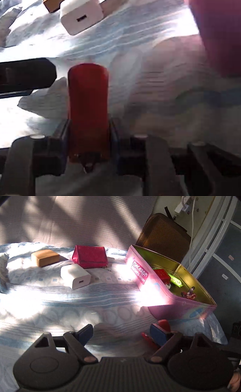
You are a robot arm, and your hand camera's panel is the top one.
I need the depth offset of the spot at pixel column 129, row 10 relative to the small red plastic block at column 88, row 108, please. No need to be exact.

The spot at pixel column 129, row 10 is more remote from the camera than the small red plastic block at column 88, row 108 by 15 centimeters.

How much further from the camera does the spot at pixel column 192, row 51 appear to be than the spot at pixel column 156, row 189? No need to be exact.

The depth gap between the spot at pixel column 156, row 189 and the farther spot at pixel column 192, row 51 is 12 centimeters.

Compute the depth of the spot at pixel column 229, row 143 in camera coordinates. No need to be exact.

The scene depth at the spot at pixel column 229, row 143 is 13 centimeters.

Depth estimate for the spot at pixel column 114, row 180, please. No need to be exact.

From the lens, the spot at pixel column 114, row 180 is about 15 centimeters away.

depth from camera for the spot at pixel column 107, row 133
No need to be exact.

The estimated depth of the spot at pixel column 107, row 133 from the camera is 13 centimeters.

